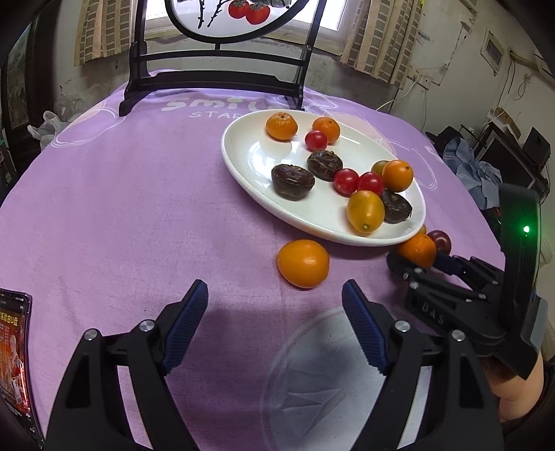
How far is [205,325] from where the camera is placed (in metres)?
0.127

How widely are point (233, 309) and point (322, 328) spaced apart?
0.065 metres

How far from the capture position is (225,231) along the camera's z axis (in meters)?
0.175

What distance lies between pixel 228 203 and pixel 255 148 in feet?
0.316

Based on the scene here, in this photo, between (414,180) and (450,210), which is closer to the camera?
(414,180)

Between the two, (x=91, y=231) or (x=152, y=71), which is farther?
(x=152, y=71)

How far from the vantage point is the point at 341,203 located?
22.0 centimetres

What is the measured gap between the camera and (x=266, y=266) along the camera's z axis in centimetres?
16.4

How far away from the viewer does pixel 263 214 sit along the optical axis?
0.639 feet

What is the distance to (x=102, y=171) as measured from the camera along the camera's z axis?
0.609ft

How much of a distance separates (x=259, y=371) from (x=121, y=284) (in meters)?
0.117

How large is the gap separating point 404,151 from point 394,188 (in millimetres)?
236

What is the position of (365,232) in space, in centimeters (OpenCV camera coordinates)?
(8.1, 0.4, 17.8)

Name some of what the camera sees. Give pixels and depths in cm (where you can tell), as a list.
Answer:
- white plate (250, 163): 22.9 cm
- small orange fruit (302, 258): 14.4 cm
- blue cloth (475, 170)
- dark plum (440, 241): 18.4 cm
- phone (12, 354)
- black framed screen stand (215, 80): 33.9 cm

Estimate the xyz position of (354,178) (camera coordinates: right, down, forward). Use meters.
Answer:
(0.087, -0.054, 0.214)

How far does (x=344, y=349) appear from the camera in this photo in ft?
0.434

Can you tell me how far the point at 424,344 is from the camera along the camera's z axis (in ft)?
0.201
